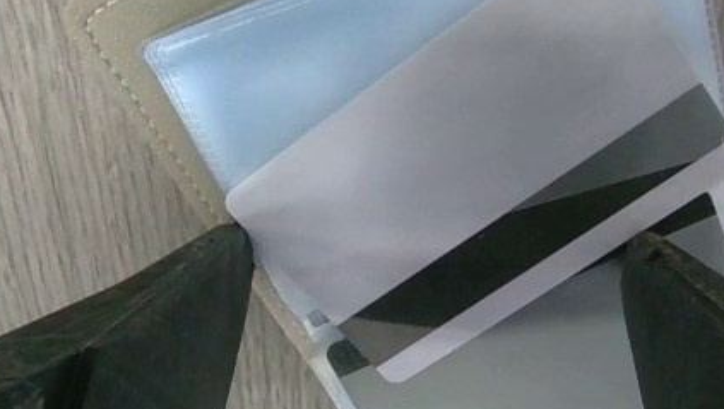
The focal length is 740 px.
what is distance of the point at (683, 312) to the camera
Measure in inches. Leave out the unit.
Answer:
4.2
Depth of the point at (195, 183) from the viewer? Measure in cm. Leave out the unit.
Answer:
15.2
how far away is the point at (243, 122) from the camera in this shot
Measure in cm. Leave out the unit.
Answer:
13.5
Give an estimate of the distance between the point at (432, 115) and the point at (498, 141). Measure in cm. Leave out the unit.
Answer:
1.3
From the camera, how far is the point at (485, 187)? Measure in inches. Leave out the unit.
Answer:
5.5
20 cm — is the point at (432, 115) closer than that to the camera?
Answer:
yes
